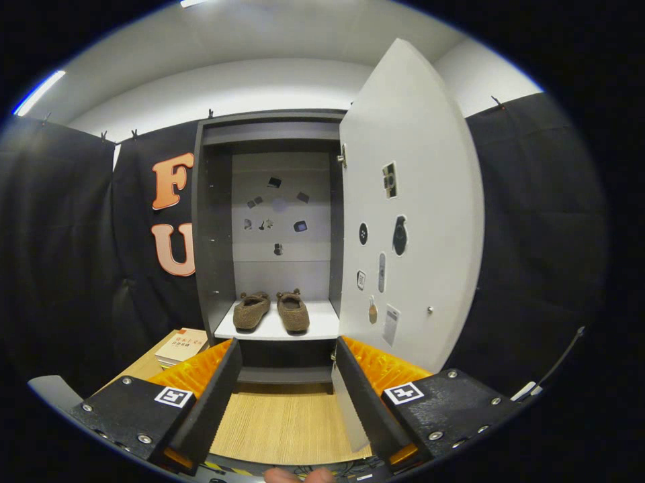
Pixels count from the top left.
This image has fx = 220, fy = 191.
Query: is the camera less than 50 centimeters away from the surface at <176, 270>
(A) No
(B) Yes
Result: A
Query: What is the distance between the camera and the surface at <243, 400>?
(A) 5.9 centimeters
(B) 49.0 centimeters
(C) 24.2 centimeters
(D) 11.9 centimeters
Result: B
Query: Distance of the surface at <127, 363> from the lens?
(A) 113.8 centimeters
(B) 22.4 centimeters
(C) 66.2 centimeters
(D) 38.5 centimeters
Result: C
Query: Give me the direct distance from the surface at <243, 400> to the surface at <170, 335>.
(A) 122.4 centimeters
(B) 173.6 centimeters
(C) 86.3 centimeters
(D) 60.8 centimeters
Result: D
